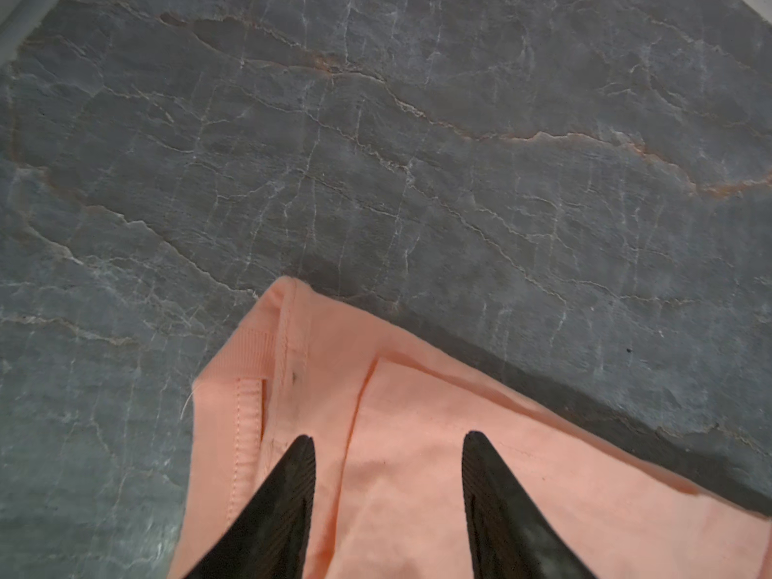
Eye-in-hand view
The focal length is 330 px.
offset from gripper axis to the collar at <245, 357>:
left by 0.053 meters and up by 0.004 meters
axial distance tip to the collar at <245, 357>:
0.037 meters
